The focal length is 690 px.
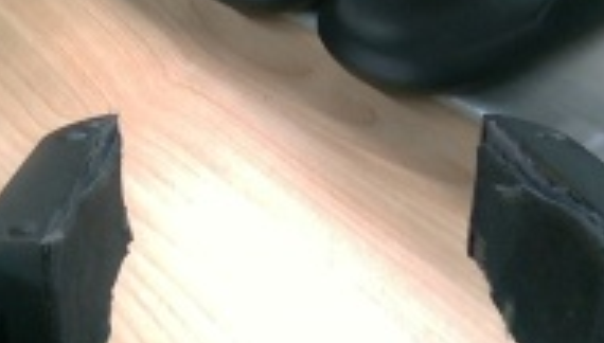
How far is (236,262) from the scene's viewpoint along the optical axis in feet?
0.88

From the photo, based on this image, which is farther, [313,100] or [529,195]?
[313,100]

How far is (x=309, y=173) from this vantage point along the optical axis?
289mm

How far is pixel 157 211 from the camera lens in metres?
0.28

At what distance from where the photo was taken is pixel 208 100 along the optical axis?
12.59 inches

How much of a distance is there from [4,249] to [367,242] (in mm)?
209

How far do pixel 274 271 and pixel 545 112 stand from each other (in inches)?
5.03

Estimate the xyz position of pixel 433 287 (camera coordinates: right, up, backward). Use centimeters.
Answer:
(4.6, -4.1, -25.5)

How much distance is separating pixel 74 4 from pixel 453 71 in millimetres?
216

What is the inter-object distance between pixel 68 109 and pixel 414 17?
6.59 inches

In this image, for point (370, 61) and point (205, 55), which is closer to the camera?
point (370, 61)

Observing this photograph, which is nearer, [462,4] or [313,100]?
[462,4]

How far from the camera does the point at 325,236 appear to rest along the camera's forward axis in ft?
0.89

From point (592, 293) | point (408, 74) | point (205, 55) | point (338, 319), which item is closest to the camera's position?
point (592, 293)

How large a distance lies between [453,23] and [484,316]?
4.50 inches

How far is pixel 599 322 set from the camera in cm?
7.7

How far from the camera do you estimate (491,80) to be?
28.3cm

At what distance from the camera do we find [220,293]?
0.856 ft

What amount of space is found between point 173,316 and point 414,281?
89mm

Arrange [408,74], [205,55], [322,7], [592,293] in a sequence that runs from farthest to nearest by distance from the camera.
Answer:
[205,55] > [322,7] > [408,74] > [592,293]

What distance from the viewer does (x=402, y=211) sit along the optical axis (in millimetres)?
275

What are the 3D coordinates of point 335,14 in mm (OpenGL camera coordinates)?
(14, 67, -292)

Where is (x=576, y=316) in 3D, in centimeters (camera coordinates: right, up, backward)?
(3.0, -1.6, -8.1)
